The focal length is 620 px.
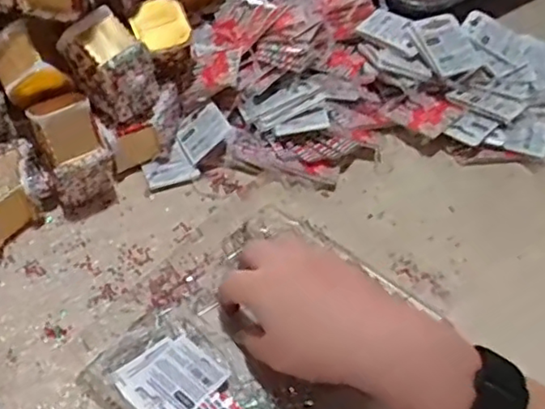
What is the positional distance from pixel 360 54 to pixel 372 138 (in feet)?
0.284

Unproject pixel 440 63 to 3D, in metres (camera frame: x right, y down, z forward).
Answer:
(0.143, -0.122, 0.569)

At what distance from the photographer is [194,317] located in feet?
1.441

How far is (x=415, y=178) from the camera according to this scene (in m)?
0.539

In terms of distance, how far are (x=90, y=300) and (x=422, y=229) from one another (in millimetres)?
265

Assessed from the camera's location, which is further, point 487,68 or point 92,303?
point 487,68

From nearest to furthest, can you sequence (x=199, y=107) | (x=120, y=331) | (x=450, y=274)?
(x=120, y=331) < (x=450, y=274) < (x=199, y=107)

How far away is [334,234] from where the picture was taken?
500mm

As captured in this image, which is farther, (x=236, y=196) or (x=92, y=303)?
(x=236, y=196)

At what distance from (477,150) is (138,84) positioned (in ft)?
0.951

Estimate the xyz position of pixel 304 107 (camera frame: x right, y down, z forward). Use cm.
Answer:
(2.6, -8.1, 53.1)

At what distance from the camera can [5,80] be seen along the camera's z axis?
1.548 feet

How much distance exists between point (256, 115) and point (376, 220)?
136 millimetres

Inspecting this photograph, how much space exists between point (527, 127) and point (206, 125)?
0.273 meters

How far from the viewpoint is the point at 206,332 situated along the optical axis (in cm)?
43.3

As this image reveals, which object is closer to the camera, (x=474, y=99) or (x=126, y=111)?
(x=126, y=111)

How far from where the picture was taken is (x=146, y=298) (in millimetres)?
447

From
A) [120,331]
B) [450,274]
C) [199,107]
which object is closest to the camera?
[120,331]

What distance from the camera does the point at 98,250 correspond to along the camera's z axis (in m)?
0.472

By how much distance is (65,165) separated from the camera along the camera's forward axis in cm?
45.4

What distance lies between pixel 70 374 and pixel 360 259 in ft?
0.760

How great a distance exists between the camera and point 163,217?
498mm

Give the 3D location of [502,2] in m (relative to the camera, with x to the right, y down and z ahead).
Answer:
(0.255, -0.226, 0.748)
